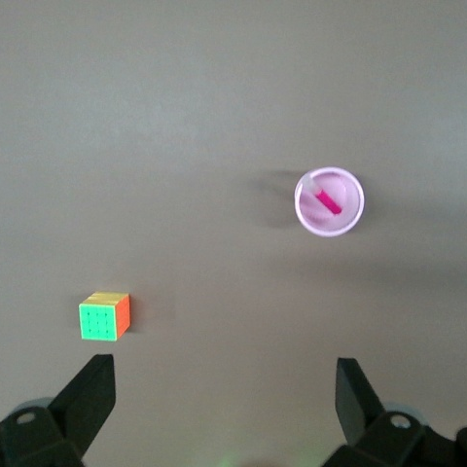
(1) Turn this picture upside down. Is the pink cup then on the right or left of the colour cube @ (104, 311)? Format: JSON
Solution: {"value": "left"}
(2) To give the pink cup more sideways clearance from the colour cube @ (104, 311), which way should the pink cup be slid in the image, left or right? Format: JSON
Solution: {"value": "right"}
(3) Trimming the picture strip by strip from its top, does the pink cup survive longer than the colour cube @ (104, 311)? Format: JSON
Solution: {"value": "no"}
